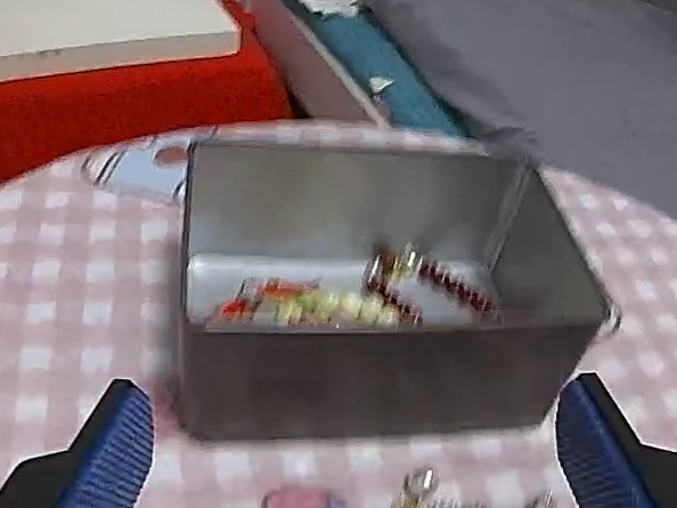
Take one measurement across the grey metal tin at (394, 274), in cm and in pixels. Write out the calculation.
Actual size ≈ 11.4 cm
Edge pixels: (394, 144), (394, 437)
Apparent size = 437 - 144 = 293 px
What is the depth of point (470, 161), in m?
0.288
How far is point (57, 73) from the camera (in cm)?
105.3
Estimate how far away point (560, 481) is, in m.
0.245
